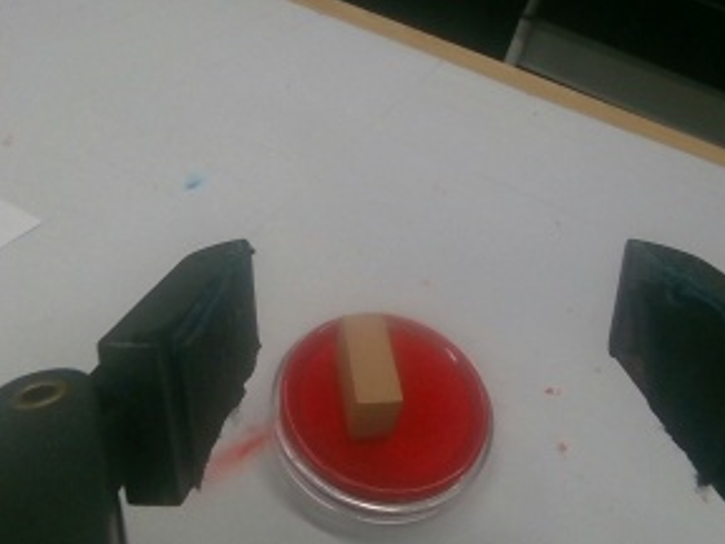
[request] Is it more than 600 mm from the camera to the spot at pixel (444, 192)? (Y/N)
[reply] N
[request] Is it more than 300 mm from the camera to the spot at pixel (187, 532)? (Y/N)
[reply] N
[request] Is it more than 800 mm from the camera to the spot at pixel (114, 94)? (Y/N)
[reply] N
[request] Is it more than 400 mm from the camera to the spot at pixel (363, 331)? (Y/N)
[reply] N
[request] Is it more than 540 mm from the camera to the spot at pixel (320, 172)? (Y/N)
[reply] N
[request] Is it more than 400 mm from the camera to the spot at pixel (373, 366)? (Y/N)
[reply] N
